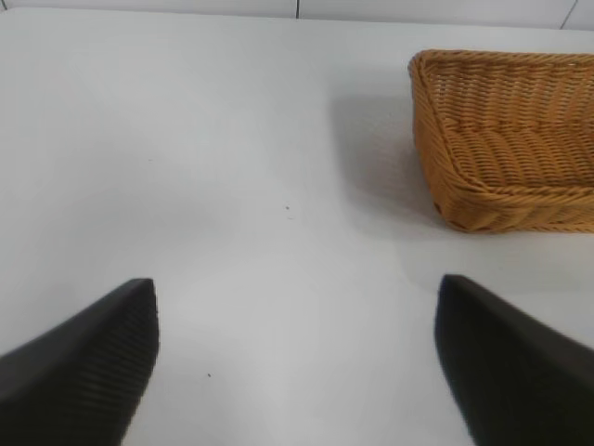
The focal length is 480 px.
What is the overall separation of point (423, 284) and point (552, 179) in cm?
19.0

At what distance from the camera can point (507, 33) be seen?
690 millimetres

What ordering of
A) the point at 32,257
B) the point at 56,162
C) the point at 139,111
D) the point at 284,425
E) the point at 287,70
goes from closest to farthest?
the point at 284,425, the point at 32,257, the point at 56,162, the point at 139,111, the point at 287,70

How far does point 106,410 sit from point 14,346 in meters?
0.318

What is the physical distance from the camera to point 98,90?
21.16 inches

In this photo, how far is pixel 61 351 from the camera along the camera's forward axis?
8.2 centimetres

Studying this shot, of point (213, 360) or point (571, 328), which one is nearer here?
point (213, 360)

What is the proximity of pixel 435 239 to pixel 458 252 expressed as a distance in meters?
0.023

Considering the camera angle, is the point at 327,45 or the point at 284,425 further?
the point at 327,45

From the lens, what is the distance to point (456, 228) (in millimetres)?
443

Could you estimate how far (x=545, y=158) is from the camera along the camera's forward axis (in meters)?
0.506

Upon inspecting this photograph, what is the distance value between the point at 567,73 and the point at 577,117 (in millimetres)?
60

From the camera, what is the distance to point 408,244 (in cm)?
44.1

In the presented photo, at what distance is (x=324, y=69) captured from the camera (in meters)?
0.599

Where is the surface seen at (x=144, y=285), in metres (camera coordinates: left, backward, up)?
(0.037, -0.113, -0.018)

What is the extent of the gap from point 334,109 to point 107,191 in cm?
26.2

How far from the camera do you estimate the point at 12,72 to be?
1.786 feet

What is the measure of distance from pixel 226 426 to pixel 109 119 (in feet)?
1.112

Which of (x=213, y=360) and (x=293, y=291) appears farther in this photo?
(x=293, y=291)

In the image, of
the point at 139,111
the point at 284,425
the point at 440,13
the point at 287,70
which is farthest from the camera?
the point at 440,13

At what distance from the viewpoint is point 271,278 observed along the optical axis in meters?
0.407

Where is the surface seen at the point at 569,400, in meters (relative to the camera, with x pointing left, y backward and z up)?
(-0.038, -0.070, -0.027)

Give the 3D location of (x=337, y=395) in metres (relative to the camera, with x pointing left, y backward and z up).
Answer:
(-0.025, -0.353, -0.136)
